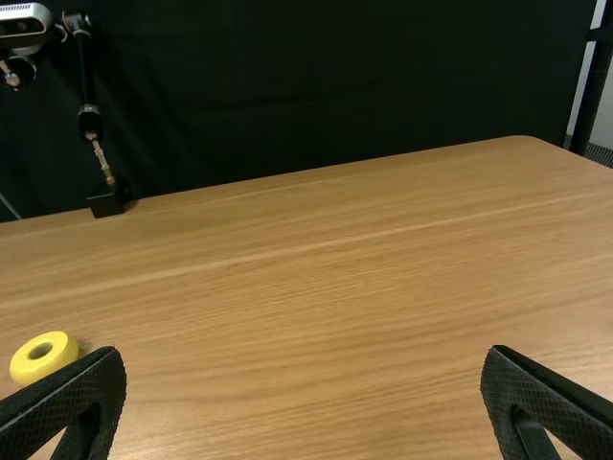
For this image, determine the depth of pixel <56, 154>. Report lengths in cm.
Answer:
66.3 cm
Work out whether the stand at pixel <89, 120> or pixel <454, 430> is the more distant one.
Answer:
the stand at pixel <89, 120>
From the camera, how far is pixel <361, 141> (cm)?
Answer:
74.8 cm
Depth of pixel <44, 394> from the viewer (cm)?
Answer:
6.9 cm
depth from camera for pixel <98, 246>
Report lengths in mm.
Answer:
489 mm
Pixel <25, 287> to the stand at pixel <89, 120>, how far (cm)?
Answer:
26.6 cm
